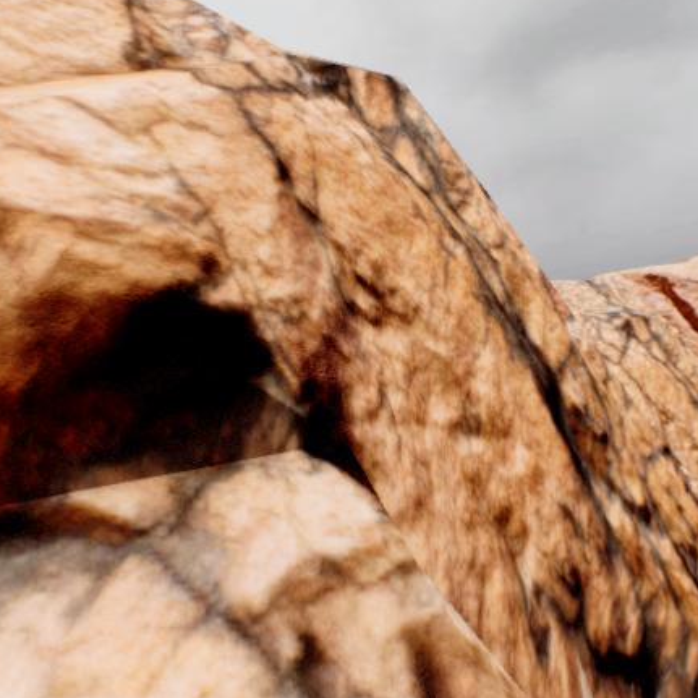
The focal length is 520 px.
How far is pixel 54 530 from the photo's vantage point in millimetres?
3397

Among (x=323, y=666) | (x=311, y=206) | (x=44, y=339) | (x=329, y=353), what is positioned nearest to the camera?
(x=323, y=666)

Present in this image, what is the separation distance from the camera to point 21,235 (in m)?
3.30

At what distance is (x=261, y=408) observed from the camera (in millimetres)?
4127

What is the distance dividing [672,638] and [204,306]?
959cm

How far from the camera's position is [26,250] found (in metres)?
3.29

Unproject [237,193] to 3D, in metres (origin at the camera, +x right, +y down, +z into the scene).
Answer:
(-1.05, -1.48, 4.81)

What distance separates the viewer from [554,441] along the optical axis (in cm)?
826

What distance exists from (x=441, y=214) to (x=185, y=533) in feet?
21.5

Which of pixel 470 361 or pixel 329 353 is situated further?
pixel 470 361

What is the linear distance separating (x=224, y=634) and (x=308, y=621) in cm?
45

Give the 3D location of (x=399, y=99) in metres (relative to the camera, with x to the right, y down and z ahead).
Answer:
(0.95, -4.68, 9.18)

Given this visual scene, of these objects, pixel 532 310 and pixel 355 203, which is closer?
pixel 355 203

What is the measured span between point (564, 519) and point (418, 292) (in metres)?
3.94

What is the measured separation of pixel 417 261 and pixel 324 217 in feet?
5.75

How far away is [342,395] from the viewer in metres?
4.81

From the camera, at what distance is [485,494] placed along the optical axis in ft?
21.4

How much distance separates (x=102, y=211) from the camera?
12.2 feet

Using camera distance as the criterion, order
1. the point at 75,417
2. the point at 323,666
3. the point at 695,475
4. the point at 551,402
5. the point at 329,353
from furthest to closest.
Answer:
the point at 695,475, the point at 551,402, the point at 329,353, the point at 75,417, the point at 323,666

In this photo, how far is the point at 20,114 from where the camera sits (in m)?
3.87

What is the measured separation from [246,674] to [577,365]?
881cm

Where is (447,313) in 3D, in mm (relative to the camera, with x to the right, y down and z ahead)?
(1418, -531, 7285)

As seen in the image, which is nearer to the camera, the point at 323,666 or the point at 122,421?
the point at 323,666
